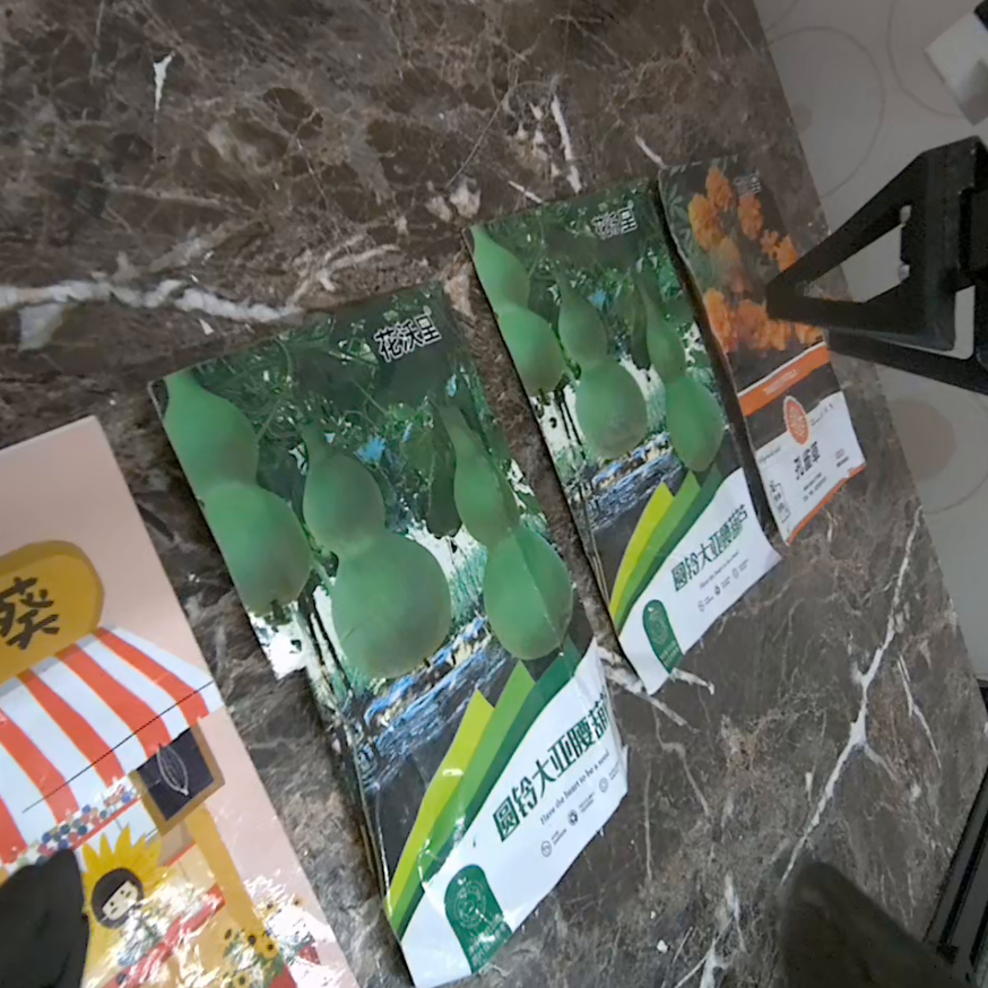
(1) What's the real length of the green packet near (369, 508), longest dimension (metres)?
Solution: 0.174
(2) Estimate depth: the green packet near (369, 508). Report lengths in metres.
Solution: 0.219
